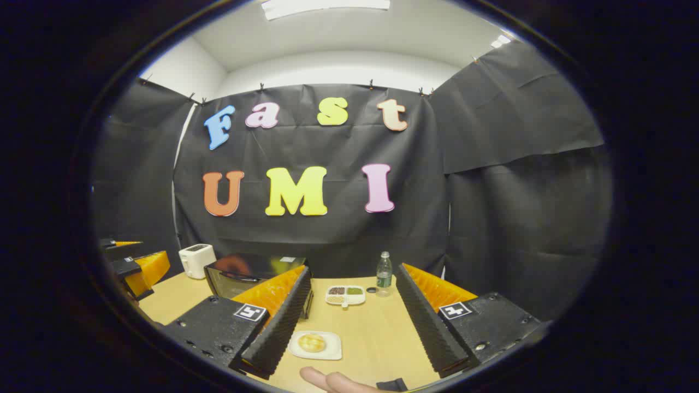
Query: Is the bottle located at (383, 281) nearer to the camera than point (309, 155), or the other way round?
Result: the bottle located at (383, 281)
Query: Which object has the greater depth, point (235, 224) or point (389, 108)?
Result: point (389, 108)
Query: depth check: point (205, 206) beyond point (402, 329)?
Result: yes
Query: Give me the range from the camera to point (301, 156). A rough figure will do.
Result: 96 centimetres
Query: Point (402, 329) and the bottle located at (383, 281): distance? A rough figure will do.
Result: 24 centimetres
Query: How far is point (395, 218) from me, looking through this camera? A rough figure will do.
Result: 97 centimetres
